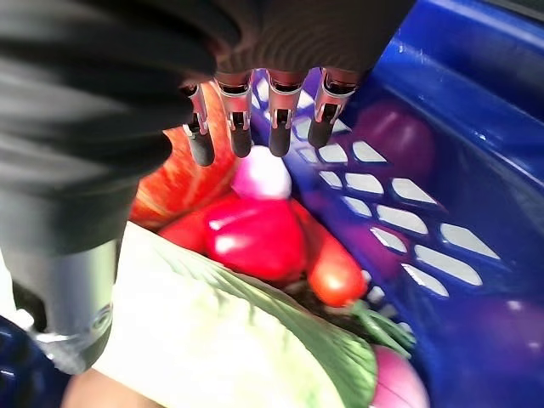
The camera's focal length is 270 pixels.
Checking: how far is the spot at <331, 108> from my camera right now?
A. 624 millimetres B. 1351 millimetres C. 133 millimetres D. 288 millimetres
C.
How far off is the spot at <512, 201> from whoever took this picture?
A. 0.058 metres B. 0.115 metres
B.
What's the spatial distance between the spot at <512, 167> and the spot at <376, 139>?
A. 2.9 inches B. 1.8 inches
A.
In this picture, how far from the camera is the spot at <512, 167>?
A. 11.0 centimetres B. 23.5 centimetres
A.
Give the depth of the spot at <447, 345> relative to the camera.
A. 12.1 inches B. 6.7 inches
B.
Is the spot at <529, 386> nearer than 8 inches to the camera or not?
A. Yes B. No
A.
